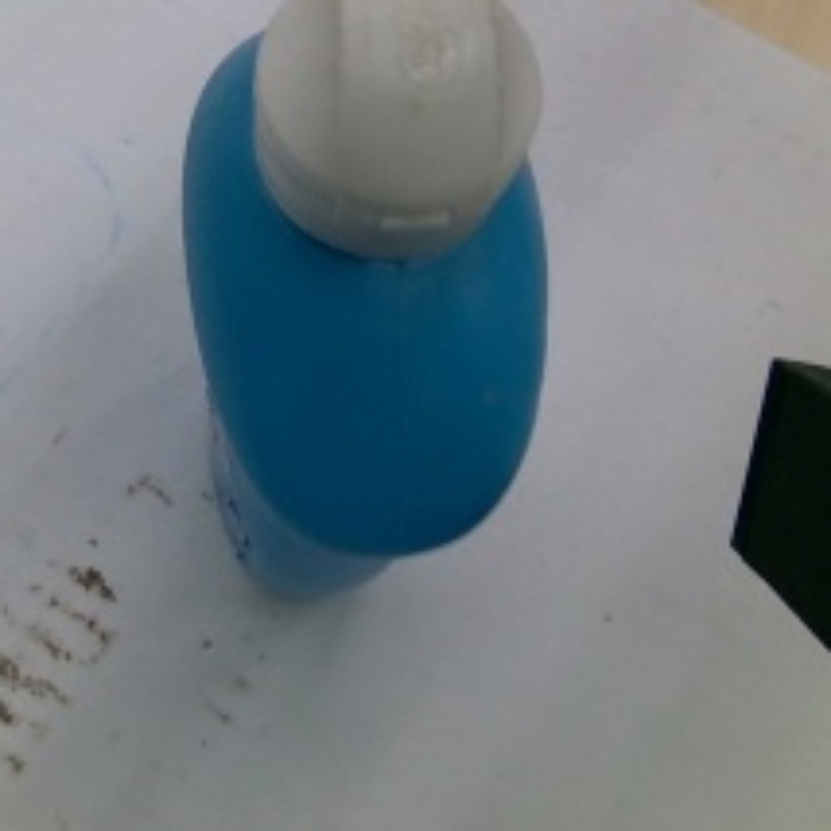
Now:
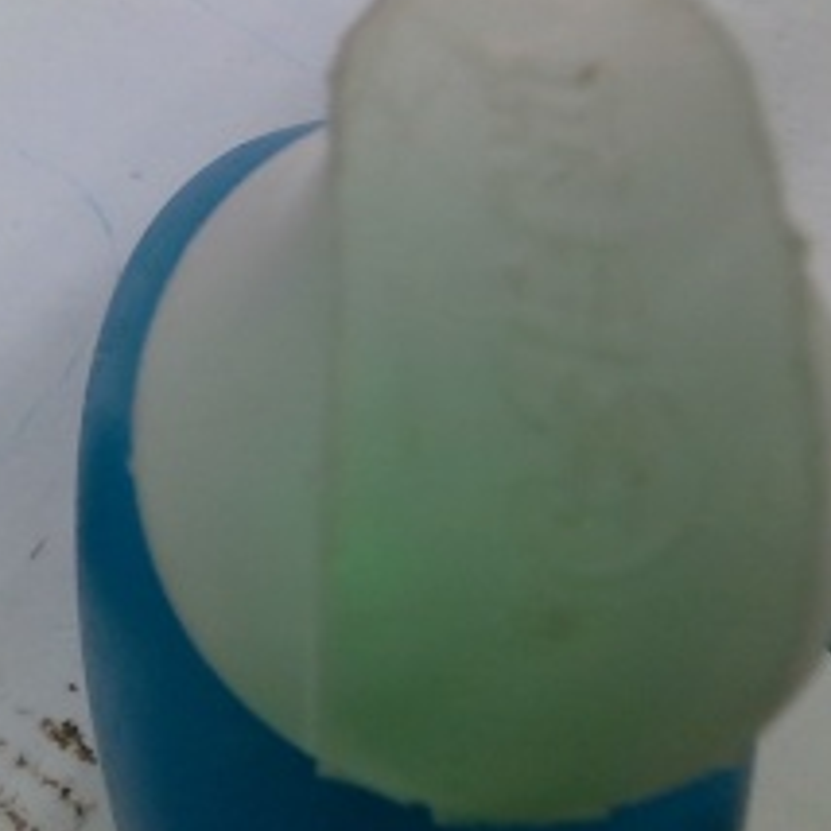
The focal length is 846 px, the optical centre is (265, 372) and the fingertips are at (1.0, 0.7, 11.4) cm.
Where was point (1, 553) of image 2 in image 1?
[28, 442]
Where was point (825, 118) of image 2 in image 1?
[668, 90]
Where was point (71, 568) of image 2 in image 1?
[89, 450]
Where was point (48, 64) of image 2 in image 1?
[51, 53]
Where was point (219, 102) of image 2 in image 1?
[192, 83]
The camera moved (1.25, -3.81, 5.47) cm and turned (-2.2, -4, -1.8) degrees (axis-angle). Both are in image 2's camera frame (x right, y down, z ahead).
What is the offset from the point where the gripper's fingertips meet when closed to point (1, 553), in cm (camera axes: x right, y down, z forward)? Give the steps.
Same point in image 1: (28, 442)
Lens distortion: small
Corrected for the turn = (28, 442) rotated by (2.2, 4, 1.8) degrees = (90, 402)
Parallax in y = 402 - 553 = -151 px
Pixels from centre = 402 - 372 = 30 px
Depth = (focal length · move down - pixels from centre · move ahead) / parallax = (846 · (-3.81) - 30 · 5.47) / (-151) = (-3223.26 - 164.1) / (-151) = -3387.36 / (-151) = 22.4 cm
Right of the camera = (x - centre x) · depth / focal length = (1 - 265) · 22.4 / 846 = -7.0 cm
Down from the camera = (y - centre y) · depth / focal length = (553 - 372) · 22.4 / 846 = 4.8 cm
Offset = (right, down, depth) - fingertips = (-7.0, 4.8, 22.4) - (1.0, 0.7, 11.4) = (-8.0, 4.1, 11.0) cm
Between the fingers? no
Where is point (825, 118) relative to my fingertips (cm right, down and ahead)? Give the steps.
Same point in image 1: (668, 90)
Lens distortion: small
Corrected for the turn = (668, 90) rotated by (2.2, 4, 1.8) degrees = (759, 56)
Parallax in x = 759 - 825 = -66 px
Pixels from centre = 759 - 265 = 494 px
Depth = (focal length · move right - pixels from centre · move ahead) / parallax = (846 · 1.25 - 494 · 5.47) / (-66) = (1057.5 - 2702.18) / (-66) = -1644.68 / (-66) = 24.9 cm
Right of the camera ≈ 16.7 cm
Down from the camera ≈ -7.6 cm
Offset = (right, down, depth) - fingertips = (16.7, -7.6, 24.9) - (1.0, 0.7, 11.4) = (15.7, -8.3, 13.5) cm
Between the fingers? no
